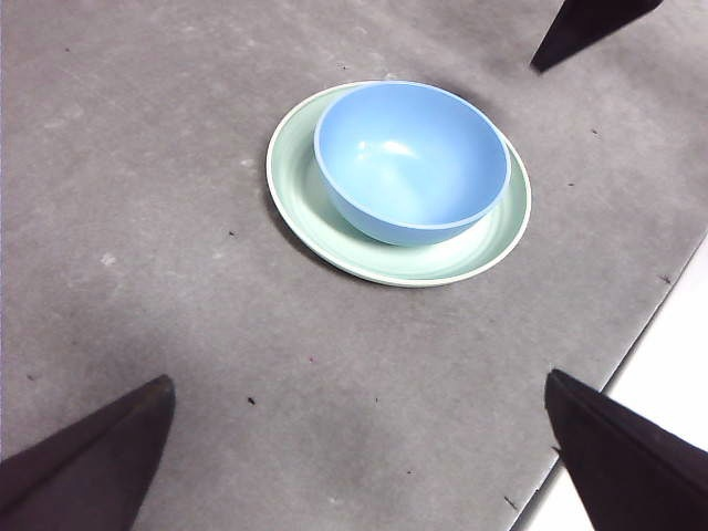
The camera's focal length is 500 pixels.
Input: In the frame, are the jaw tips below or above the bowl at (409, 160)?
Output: Below
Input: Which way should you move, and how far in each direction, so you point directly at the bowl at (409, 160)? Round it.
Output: Right 0.04 meters, then up 0.01 meters
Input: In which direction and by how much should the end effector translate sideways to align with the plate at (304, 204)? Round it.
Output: Left 0.04 meters
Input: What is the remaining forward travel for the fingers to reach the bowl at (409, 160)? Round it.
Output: 0.30 meters
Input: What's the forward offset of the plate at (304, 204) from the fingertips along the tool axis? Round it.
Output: 0.25 meters
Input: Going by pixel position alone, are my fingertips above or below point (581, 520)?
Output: Above
